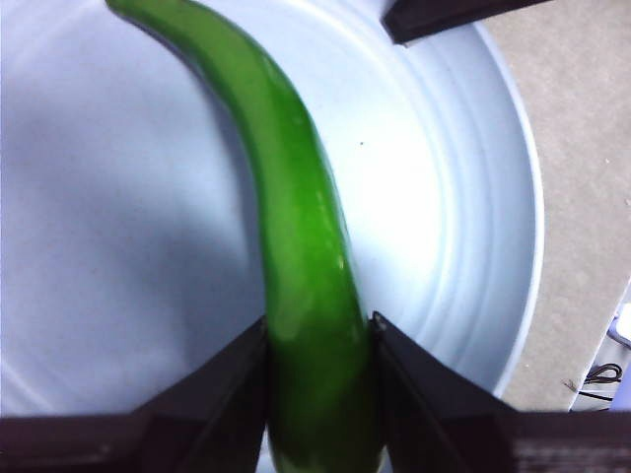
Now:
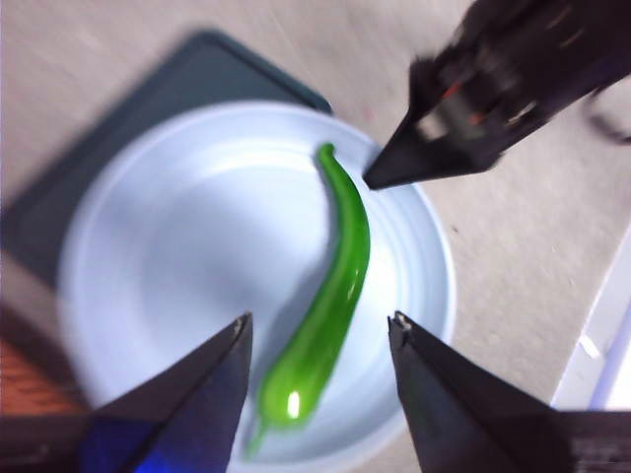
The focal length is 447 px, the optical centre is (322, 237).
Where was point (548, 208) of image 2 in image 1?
[604, 105]
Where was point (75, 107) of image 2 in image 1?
out of view
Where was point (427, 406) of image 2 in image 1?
on the gripper
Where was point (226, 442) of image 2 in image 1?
on the gripper
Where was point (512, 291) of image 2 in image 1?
[554, 212]
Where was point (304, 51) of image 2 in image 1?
out of view
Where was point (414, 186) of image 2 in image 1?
[449, 45]
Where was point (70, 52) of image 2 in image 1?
out of view
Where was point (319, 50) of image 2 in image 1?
out of view
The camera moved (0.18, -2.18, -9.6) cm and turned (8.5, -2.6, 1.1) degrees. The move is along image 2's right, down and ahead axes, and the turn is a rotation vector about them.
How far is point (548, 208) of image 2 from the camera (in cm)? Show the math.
Match in image 1: (604, 105)
Lens distortion: small
Corrected for the turn = (604, 105) rotated by (-8.5, 2.6, -1.1) degrees = (621, 166)
Parallax in x = 621 - 548 = 73 px
Pixels from centre = 621 - 322 = 299 px
Depth = (focal length * move right - pixels from centre * move ahead) / parallax = (447 * 0.18 - 299 * (-9.6)) / 73 = (80.46 - (-2870.4)) / 73 = 2950.86 / 73 = 40.4 cm
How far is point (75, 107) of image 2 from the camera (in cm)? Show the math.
Match in image 1: out of view, so can't triangulate
Depth ~ 39.6 cm
